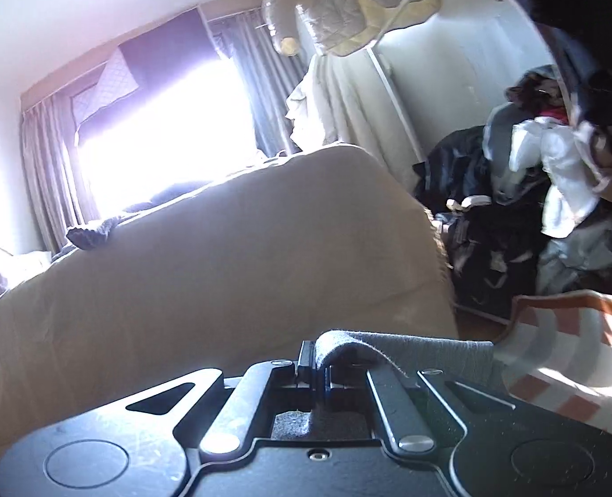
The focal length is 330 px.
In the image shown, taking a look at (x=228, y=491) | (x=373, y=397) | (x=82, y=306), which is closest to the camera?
(x=228, y=491)

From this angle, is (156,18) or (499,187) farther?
(156,18)

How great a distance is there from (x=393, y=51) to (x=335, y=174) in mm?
810

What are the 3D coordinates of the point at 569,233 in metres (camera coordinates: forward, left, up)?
(0.428, -0.447, 0.035)

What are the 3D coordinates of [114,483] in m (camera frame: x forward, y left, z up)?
(0.038, 0.033, -0.039)

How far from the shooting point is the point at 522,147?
1.749 feet

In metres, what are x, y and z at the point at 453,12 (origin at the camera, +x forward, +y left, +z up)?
(0.757, -0.450, 0.753)

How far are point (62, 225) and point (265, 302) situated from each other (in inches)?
94.26

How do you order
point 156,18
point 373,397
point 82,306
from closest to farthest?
point 373,397, point 82,306, point 156,18

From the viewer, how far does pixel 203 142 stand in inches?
84.64

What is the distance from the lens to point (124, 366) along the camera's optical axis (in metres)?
0.519

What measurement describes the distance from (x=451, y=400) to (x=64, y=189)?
112.81 inches

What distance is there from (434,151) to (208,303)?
71.4cm

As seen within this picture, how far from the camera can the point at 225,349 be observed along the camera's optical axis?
1.841 ft

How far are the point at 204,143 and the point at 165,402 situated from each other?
2.319 m

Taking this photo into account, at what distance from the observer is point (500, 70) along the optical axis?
0.694m

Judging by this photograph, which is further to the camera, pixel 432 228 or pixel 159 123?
pixel 159 123

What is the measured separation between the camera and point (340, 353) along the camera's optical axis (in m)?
0.103

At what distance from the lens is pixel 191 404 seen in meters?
0.067

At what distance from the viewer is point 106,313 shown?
0.517 metres

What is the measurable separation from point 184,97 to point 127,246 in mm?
1982

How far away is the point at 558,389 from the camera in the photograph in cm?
41.0

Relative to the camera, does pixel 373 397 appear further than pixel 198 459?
Yes
